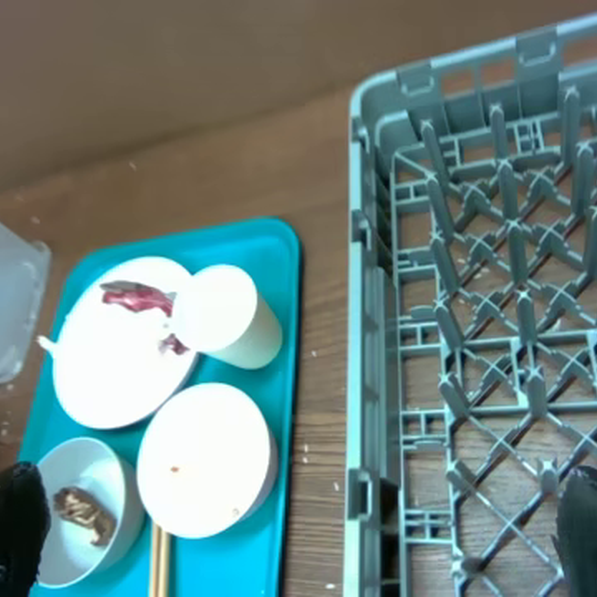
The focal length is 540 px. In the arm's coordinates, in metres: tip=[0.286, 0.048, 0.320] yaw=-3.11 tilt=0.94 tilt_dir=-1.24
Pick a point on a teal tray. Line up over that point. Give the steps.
Teal tray: at (226, 564)
Where the gripper would land: (479, 543)
Offset right in the picture ≈ -0.199 m
Offset up in the picture ≈ -0.015 m
Picture right, in the arm's axes = (cos(yaw), sin(yaw)) = (cos(-3.11), sin(-3.11)) = (-1.000, -0.032)
Picture up, in the arm's axes = (-sin(yaw), cos(yaw)) = (0.032, -1.000)
Move = offset right × picture right + offset up × picture up = -0.199 × (-1.000, -0.032) + (-0.015) × (0.032, -1.000) = (0.199, 0.021) m
Goal = tip + move = (0.286, 0.048) + (0.199, 0.021) = (0.485, 0.069) m
Length of the move = √(0.199² + 0.021²) = 0.200 m
Lined up already (within 0.02 m)? 0.200 ≥ 0.02, so no
